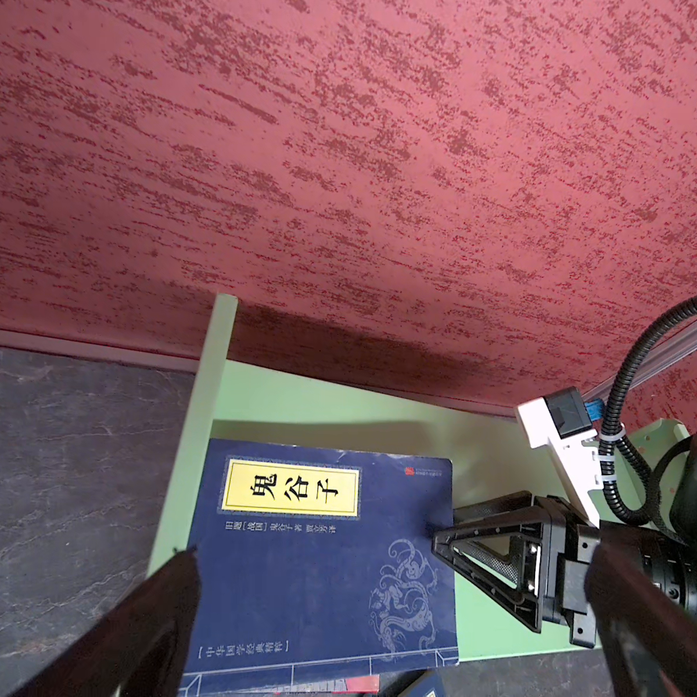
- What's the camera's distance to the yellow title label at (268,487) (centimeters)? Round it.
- 27 centimeters
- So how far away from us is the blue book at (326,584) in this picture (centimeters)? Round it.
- 26 centimeters
